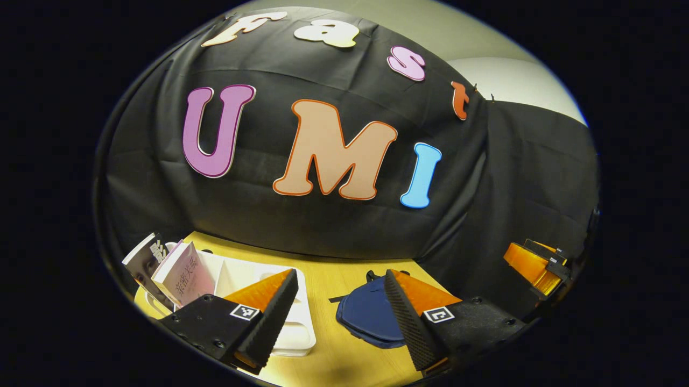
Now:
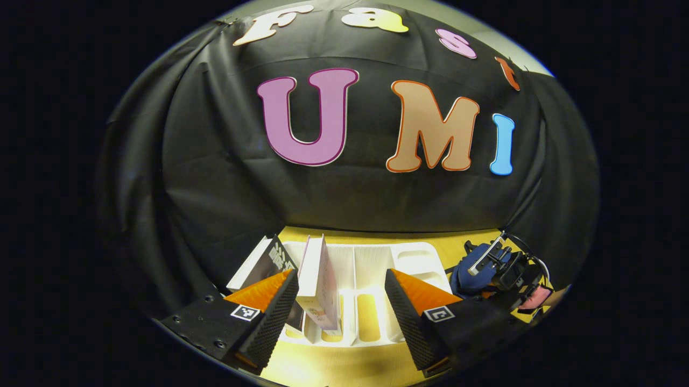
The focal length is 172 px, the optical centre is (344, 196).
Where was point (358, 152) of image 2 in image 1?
[250, 170]
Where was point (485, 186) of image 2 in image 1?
[394, 218]
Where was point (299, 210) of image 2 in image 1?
[199, 217]
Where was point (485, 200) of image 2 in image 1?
[392, 231]
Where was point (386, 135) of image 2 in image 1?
[281, 156]
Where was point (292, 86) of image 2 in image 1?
[209, 97]
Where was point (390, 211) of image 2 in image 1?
[282, 232]
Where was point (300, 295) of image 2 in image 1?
[155, 286]
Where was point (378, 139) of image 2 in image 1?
[271, 159]
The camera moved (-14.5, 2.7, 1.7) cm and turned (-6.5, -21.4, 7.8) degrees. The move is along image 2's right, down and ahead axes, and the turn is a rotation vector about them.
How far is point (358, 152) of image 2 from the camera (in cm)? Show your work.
Same point in image 1: (250, 170)
Lens distortion: too large to triangulate
Depth ≈ 46.5 cm
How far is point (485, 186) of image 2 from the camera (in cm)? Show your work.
Same point in image 1: (394, 218)
Lens distortion: too large to triangulate
Depth ≈ 52.0 cm
